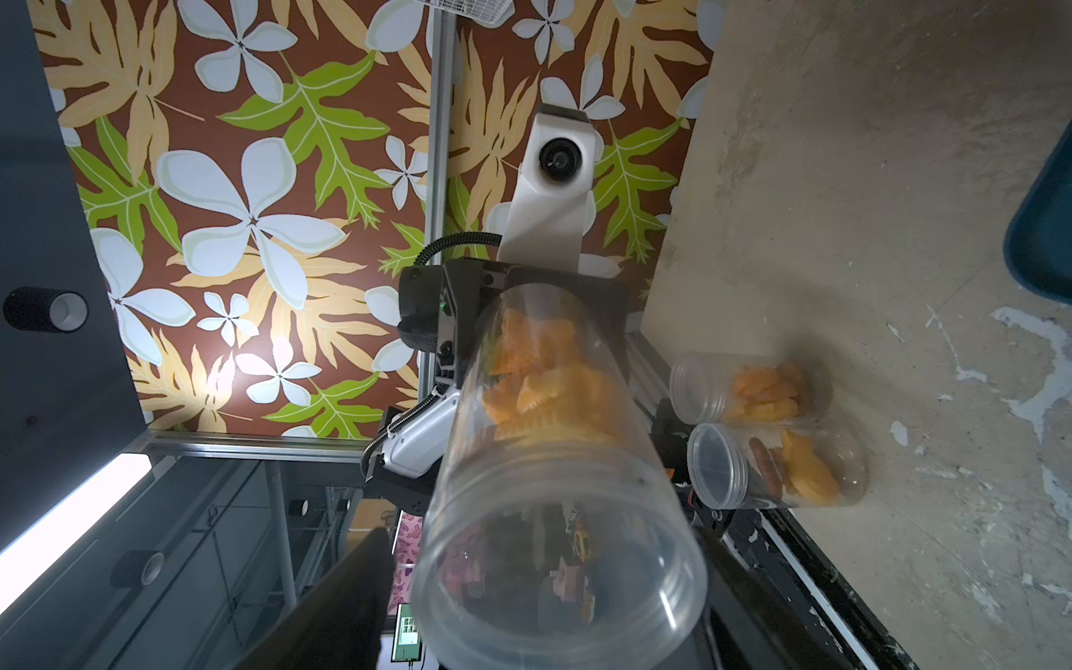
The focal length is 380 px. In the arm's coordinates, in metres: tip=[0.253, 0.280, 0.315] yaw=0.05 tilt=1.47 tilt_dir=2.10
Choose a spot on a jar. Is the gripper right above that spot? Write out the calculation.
Jar: at (754, 466)
Going straight down, the gripper lands: right of the picture
Gap right in the picture ≈ -0.157 m
Gap up in the picture ≈ 0.081 m
Picture right, in the arm's axes = (cos(yaw), sin(yaw)) = (cos(0.05), sin(0.05)) = (0.999, 0.050)
Picture up, in the arm's axes = (-sin(yaw), cos(yaw)) = (-0.050, 0.999)
Move = gap right × picture right + gap up × picture up = -0.157 × (0.999, 0.050) + 0.081 × (-0.050, 0.999) = (-0.161, 0.073) m
Target = tip + move = (0.253, 0.280) + (-0.161, 0.073) = (0.092, 0.353) m
Distance to move = √((-0.161)² + 0.073²) = 0.177 m
Lined up (within 0.02 m)? 0.177 ≥ 0.02, so no
